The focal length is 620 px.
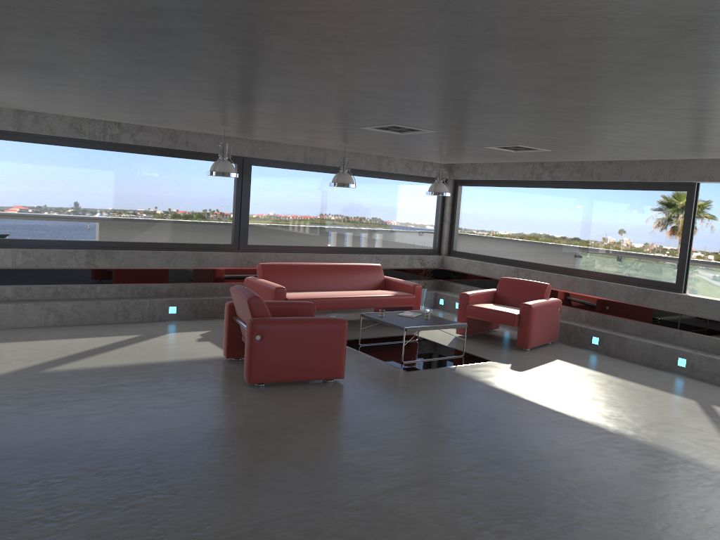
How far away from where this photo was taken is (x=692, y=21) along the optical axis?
238cm

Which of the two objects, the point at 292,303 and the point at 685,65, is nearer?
the point at 685,65

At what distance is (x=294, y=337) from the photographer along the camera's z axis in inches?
244

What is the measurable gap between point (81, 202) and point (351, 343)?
417cm

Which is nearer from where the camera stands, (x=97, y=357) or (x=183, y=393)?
(x=183, y=393)

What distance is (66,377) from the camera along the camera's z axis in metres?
6.01

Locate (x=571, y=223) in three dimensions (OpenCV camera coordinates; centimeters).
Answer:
(338, -74, 999)

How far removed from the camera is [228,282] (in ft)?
32.0

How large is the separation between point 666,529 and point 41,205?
7951mm

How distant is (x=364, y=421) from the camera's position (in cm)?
538

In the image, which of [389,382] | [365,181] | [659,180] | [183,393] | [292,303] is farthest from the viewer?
[365,181]

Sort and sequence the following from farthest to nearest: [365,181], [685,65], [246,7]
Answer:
[365,181], [685,65], [246,7]

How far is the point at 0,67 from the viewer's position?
4.43 meters

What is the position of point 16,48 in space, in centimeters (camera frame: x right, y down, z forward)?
(-206, -133, 375)

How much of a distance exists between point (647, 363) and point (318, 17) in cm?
729

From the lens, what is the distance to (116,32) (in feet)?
10.5

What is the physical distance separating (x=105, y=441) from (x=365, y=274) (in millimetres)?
6053

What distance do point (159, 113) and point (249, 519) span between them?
4419 millimetres

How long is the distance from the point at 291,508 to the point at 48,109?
17.4ft

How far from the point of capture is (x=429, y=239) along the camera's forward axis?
12153mm

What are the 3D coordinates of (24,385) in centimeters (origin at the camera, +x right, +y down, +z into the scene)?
(-305, 105, 568)

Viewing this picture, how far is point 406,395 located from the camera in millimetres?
6207

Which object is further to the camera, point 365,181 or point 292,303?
point 365,181
